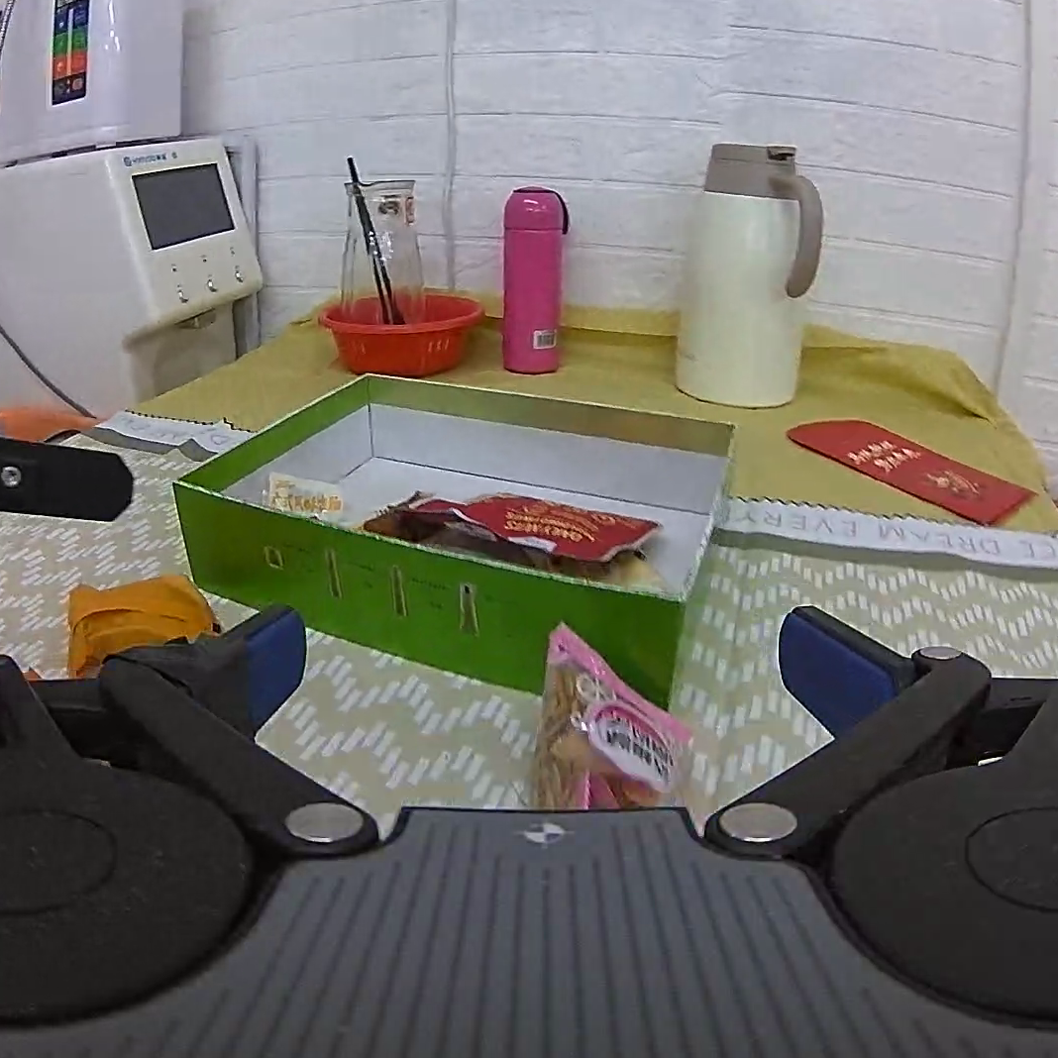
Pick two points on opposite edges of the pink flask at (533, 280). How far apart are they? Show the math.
True size ~ 6.5 cm
Edges: (502, 279), (563, 281)
Size in pixels = sqrt((563 - 502)**2 + (281 - 279)**2) = 61 px
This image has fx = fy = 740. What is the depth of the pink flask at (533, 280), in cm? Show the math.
Distance from the camera = focal length * true size / size in pixels = 740 * 6.5 / 61 = 78.9 cm
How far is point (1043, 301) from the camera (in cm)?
69.7
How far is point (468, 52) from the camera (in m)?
0.80
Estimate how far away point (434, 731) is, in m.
0.30
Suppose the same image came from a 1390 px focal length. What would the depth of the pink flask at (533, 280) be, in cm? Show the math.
Distance from the camera = focal length * true size / size in pixels = 1390 * 6.5 / 61 = 148.1 cm
